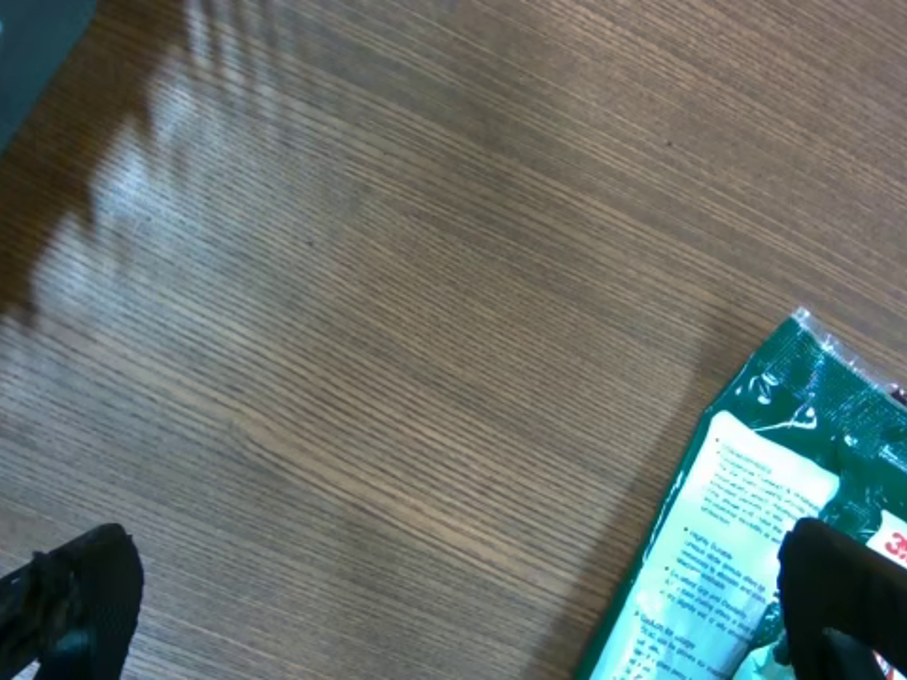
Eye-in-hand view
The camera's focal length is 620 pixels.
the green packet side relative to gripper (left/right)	right
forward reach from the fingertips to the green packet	11.8 cm
